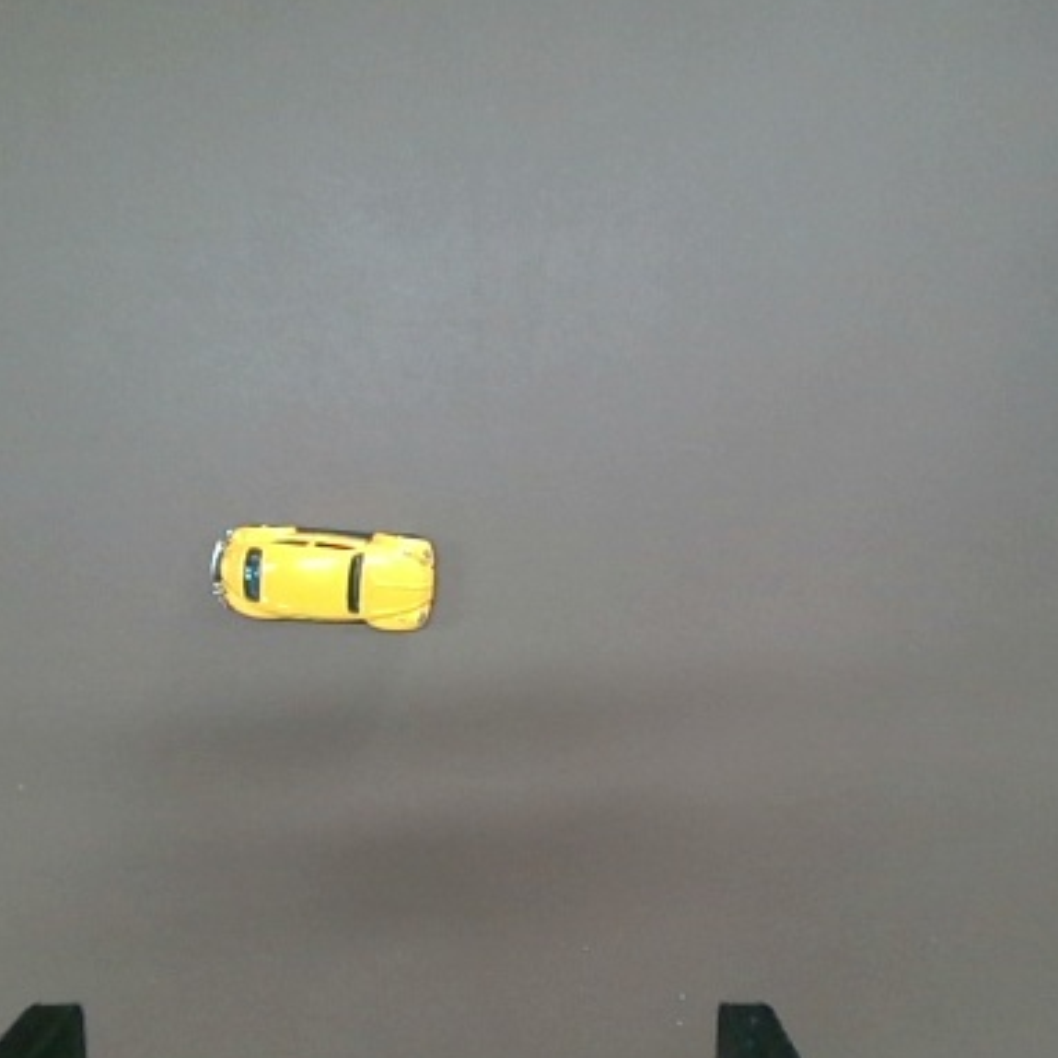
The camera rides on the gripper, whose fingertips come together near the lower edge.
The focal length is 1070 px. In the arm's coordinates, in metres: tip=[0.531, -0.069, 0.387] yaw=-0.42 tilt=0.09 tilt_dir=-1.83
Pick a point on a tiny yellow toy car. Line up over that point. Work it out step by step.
Tiny yellow toy car: pixel (277, 573)
Where the gripper would land: (441, 606)
Error right in the image ~ -0.078 m
Error up in the image ~ 0.023 m
Image right, in the arm's axes = (cos(yaw), sin(yaw)) = (cos(-0.42), sin(-0.42)) = (0.913, -0.408)
Image up, in the arm's axes = (-sin(yaw), cos(yaw)) = (0.408, 0.913)
Move = error right * image right + error up * image up = -0.078 * (0.913, -0.408) + 0.023 * (0.408, 0.913) = (-0.062, 0.053) m
Goal = tip + move = (0.531, -0.069) + (-0.062, 0.053) = (0.469, -0.016) m
Distance to move = sqrt((-0.062)**2 + 0.053**2) = 0.082 m
Lined up before moving (within 0.02 m)? 0.082 >= 0.02, so no
